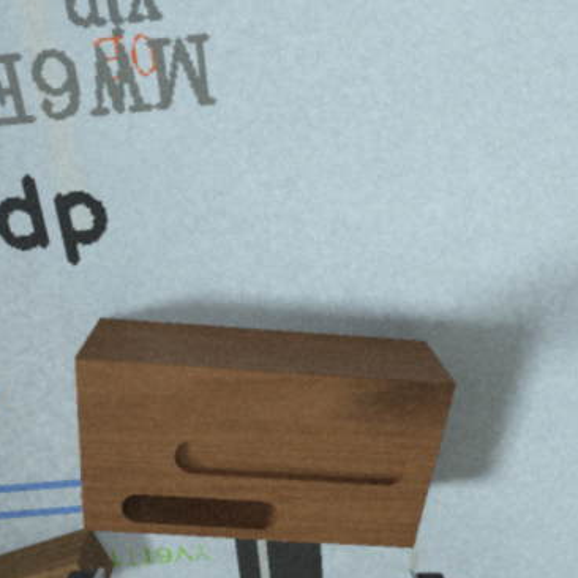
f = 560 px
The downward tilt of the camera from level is 71°.
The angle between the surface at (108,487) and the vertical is 90°.
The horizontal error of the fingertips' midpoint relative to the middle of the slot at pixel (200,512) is 4 cm.
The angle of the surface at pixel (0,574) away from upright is 0°.
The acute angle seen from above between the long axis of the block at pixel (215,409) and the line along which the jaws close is 5°.
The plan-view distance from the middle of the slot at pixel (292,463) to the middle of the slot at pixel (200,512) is 4 cm.
